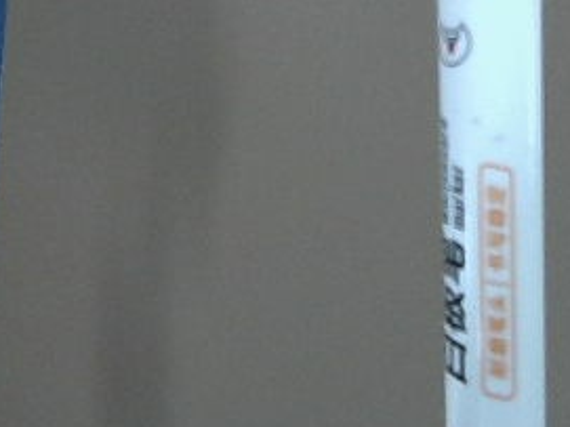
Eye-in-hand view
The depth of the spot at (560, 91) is 10 in.
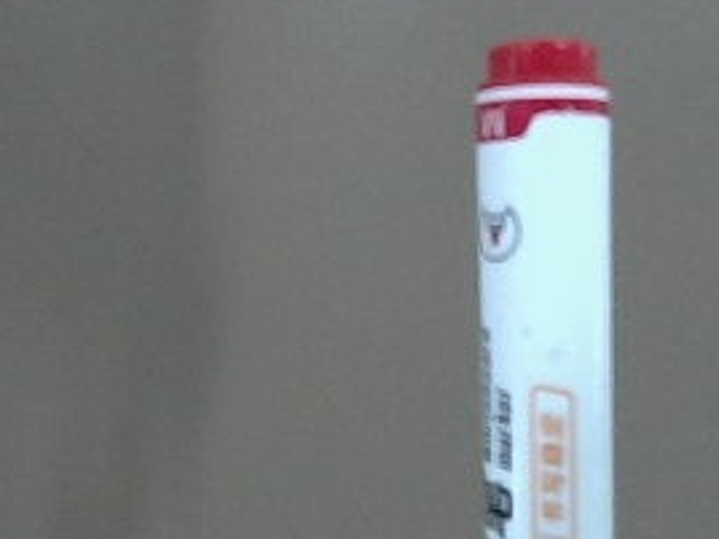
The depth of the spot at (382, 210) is 10 in.
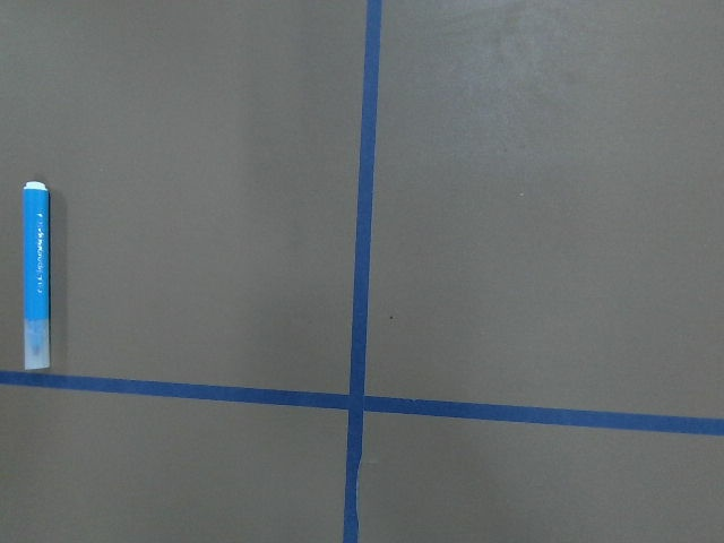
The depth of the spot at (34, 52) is 15 in.
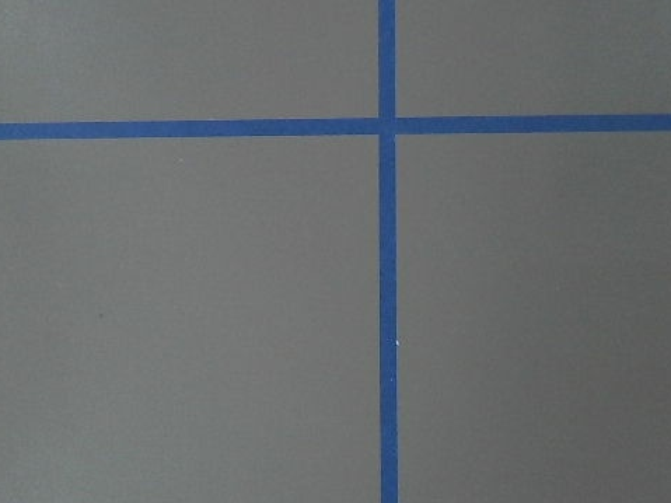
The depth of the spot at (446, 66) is 15 in.
